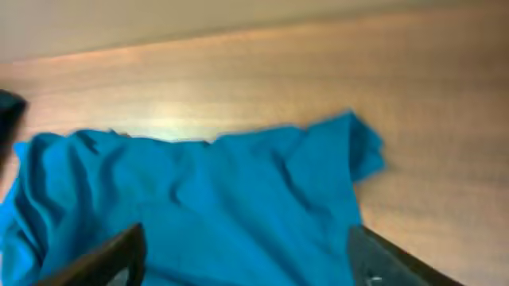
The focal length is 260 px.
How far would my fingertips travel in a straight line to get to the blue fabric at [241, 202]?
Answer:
24 centimeters
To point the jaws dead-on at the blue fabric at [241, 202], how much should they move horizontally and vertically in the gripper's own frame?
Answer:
left: 1 centimeter, then down: 14 centimeters
